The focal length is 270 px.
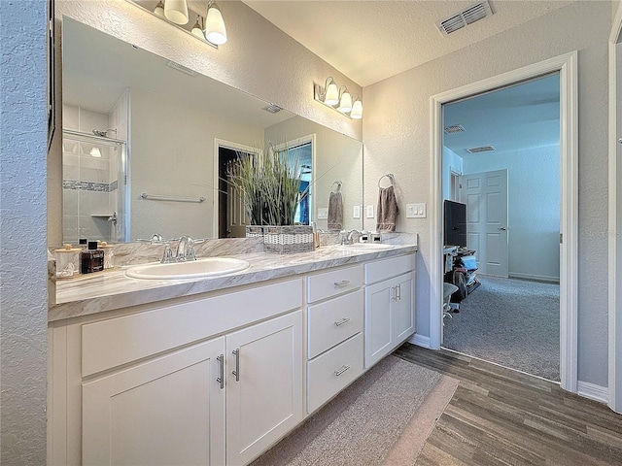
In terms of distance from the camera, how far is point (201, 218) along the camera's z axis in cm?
148

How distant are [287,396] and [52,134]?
134cm

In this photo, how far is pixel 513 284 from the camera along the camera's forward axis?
4.31 m

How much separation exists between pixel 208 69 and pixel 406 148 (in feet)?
5.17

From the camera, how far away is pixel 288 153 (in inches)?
72.4

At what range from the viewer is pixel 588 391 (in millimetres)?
1526

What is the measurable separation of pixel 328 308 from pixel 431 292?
3.85 ft

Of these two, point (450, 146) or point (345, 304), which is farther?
point (450, 146)

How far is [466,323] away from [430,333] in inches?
30.6

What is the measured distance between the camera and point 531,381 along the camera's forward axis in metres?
1.71

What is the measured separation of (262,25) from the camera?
170cm

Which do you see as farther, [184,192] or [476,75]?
[476,75]

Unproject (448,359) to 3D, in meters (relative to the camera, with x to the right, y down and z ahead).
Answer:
(1.00, 0.92, 1.96)

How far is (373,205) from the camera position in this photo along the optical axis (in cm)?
247

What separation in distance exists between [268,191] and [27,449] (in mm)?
1352

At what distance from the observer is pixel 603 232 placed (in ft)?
4.88

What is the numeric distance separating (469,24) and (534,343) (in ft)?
8.01

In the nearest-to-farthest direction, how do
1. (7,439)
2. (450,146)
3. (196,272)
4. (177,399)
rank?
(7,439)
(177,399)
(196,272)
(450,146)

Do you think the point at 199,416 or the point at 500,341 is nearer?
the point at 199,416

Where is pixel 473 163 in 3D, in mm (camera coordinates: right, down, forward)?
(3255, -1389, 5414)

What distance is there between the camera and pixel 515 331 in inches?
96.9

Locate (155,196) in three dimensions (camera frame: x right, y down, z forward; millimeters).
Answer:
(-757, -178, 1322)

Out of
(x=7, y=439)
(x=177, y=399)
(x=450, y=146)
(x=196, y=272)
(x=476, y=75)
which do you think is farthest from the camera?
(x=450, y=146)
